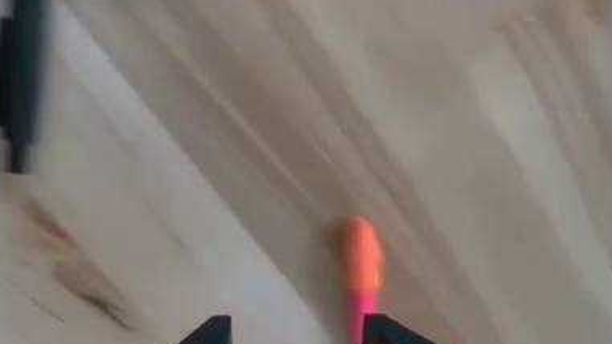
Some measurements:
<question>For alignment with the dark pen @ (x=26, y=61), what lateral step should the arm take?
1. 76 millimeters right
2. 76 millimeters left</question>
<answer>2</answer>
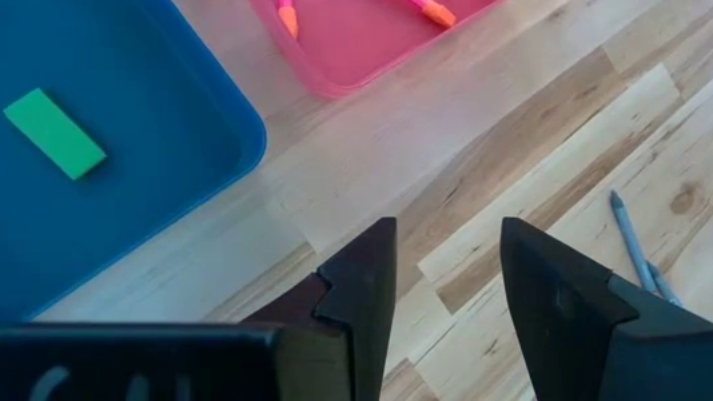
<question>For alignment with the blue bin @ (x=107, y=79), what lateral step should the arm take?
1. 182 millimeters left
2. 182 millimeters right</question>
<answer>1</answer>
